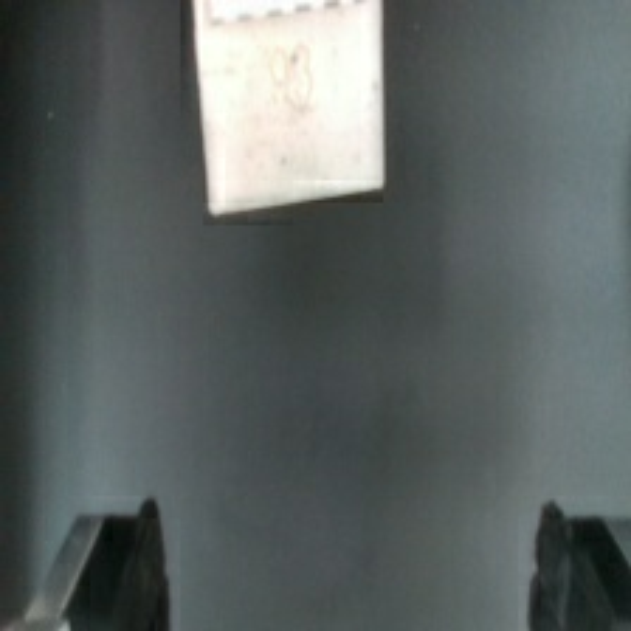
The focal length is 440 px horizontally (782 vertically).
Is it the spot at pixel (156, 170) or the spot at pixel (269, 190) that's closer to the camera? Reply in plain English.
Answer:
The spot at pixel (269, 190) sits closer.
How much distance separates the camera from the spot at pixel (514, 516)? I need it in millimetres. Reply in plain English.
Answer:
Depth: 119 mm.
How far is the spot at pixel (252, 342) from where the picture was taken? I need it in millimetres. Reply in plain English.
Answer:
The depth is 113 mm.
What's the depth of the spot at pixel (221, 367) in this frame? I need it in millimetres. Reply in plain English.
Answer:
I'd estimate 114 mm.
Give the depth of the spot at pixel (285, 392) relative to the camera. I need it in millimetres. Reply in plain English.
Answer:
That's 115 mm.
